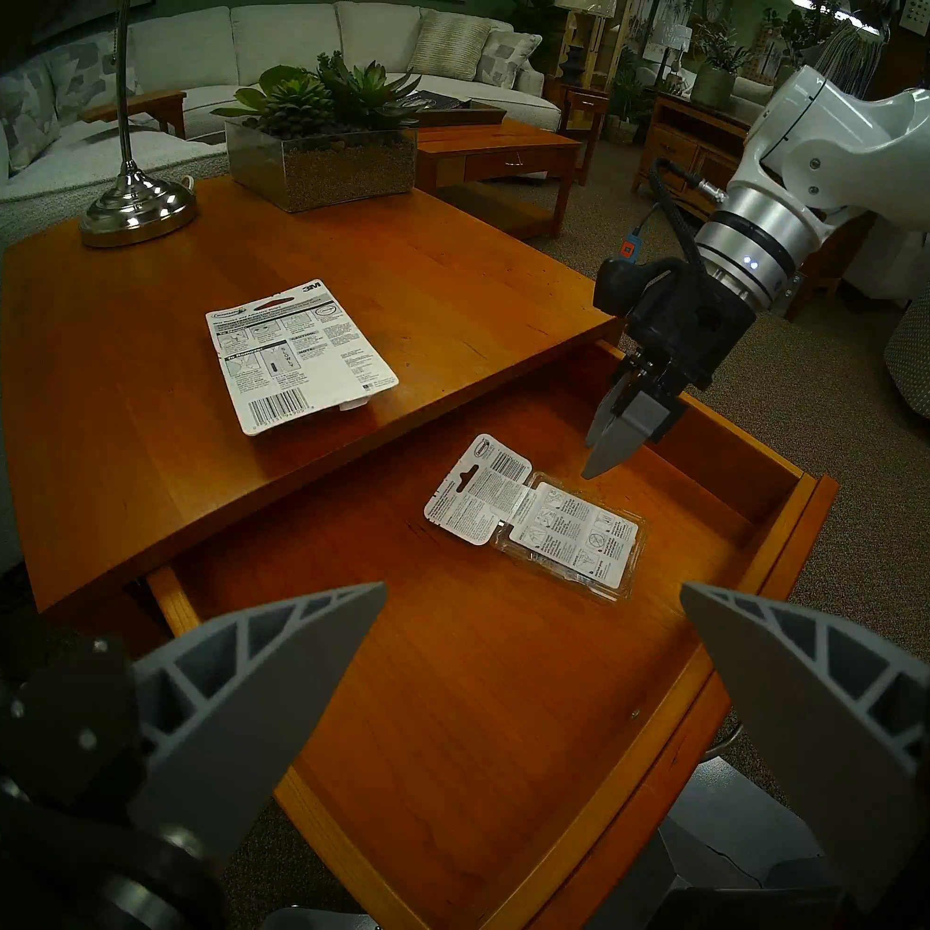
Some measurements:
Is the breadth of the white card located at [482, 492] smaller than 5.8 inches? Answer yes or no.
Yes
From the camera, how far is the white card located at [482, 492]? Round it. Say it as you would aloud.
Fifteen inches
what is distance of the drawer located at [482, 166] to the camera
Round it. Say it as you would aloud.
Sixty-two inches
